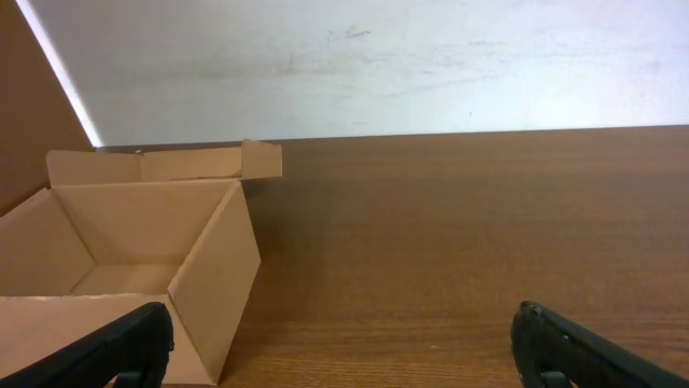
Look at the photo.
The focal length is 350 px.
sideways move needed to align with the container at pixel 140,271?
21.8cm left
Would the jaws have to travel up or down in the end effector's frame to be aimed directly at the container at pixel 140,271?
down
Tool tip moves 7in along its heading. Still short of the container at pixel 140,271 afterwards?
yes
